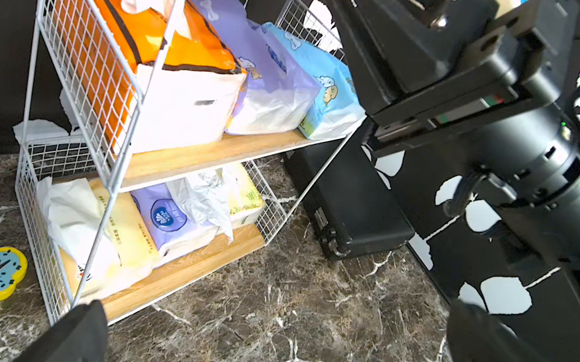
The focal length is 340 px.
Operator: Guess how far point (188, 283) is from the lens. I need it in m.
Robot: ~0.473 metres
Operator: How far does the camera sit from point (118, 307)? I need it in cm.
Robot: ~40.6 centimetres
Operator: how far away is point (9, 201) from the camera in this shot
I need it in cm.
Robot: ~41.8 centimetres
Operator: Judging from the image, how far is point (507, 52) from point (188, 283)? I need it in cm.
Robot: ~44.6 centimetres
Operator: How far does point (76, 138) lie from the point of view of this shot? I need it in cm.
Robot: ~53.0 centimetres
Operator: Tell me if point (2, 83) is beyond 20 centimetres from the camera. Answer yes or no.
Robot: yes
